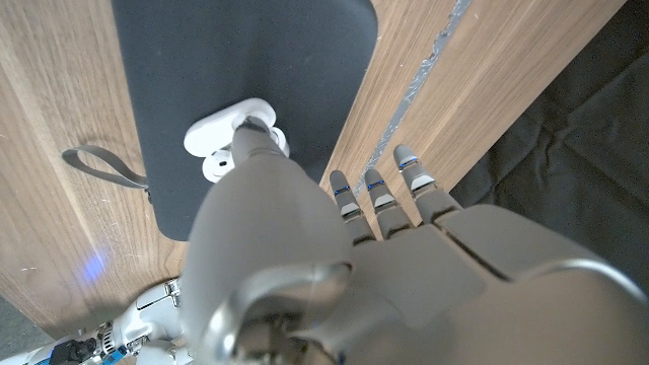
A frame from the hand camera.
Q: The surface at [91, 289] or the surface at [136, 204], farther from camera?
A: the surface at [91, 289]
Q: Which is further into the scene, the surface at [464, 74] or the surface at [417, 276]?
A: the surface at [464, 74]
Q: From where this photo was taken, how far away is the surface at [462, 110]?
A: about 339 millimetres
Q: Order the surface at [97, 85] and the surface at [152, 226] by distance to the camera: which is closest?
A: the surface at [97, 85]
